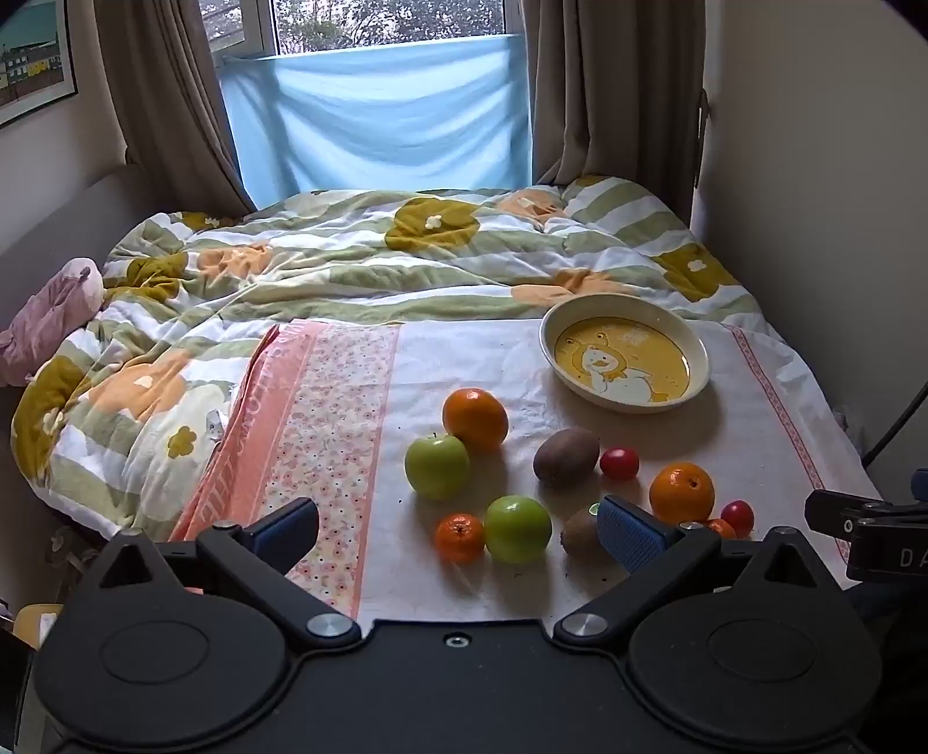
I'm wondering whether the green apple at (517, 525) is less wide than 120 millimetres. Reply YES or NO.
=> YES
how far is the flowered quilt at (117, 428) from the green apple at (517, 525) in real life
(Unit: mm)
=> 811
